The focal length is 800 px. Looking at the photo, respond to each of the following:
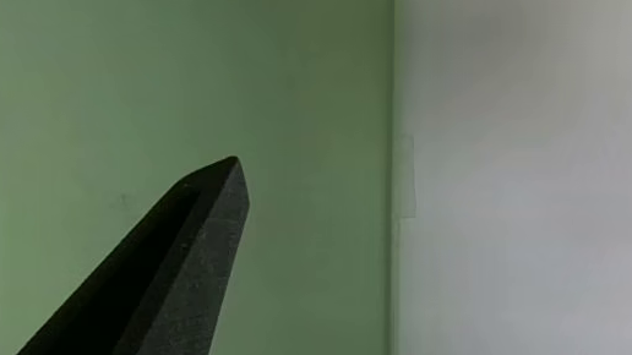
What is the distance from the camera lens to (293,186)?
312mm

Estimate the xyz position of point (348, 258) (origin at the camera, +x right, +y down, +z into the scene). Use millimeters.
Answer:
(13, 31, 307)

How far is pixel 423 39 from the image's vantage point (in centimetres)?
30.1

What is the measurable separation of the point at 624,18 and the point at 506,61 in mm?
46

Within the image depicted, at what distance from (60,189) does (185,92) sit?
0.206 ft

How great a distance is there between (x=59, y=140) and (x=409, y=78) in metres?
0.139

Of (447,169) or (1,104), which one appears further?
(1,104)

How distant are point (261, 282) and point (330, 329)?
0.032 meters

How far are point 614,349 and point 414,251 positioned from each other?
3.35 inches

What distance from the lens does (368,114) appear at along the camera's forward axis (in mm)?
305

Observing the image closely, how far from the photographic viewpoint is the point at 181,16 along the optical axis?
12.68 inches

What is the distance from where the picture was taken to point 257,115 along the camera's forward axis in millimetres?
315

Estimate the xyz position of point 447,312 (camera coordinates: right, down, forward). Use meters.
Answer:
(0.051, 0.052, 0.300)

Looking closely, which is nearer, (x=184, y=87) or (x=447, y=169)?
(x=447, y=169)

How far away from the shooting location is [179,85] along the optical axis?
323 millimetres

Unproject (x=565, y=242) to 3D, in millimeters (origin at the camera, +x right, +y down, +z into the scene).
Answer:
(94, 24, 288)

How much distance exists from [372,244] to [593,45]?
11.2 cm

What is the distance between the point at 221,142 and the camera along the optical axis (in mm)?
319

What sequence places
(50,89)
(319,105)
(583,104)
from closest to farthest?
(583,104) < (319,105) < (50,89)

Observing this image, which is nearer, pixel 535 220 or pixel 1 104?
pixel 535 220

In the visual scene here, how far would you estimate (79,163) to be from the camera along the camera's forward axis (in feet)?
1.093

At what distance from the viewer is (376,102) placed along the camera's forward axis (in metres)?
0.304

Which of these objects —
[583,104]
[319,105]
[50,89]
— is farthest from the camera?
[50,89]
